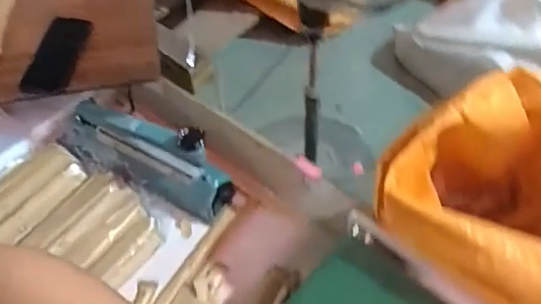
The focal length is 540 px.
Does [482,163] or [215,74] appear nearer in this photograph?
[482,163]

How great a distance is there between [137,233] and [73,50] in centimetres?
36.4

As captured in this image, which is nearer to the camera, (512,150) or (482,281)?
(482,281)

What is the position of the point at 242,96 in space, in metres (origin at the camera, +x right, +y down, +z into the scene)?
(-0.095, -0.189, 1.858)

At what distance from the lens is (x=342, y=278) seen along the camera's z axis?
0.744 metres

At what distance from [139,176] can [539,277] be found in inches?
25.01

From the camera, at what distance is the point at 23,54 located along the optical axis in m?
1.013

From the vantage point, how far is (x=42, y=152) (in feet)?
3.302

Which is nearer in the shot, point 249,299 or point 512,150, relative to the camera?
point 249,299

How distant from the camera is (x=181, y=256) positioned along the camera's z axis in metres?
0.932

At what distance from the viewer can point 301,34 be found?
5.544 feet

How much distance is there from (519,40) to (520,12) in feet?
0.270

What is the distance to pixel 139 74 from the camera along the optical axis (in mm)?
914

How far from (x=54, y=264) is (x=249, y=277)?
1.760 feet

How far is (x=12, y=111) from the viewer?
1.018 metres

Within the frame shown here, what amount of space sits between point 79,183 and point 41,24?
12.93 inches

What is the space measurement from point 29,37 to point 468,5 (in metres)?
1.251

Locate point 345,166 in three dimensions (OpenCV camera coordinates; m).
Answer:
(0.199, 0.038, 1.445)

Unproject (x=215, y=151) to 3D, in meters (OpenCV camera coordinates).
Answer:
(-0.098, -0.001, 0.967)

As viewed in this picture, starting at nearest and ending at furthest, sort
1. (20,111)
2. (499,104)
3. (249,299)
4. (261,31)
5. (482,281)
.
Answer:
(482,281) → (499,104) → (249,299) → (20,111) → (261,31)

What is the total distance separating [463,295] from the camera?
2.233ft

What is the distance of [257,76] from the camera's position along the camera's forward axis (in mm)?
1828

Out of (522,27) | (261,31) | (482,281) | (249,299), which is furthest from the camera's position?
(261,31)
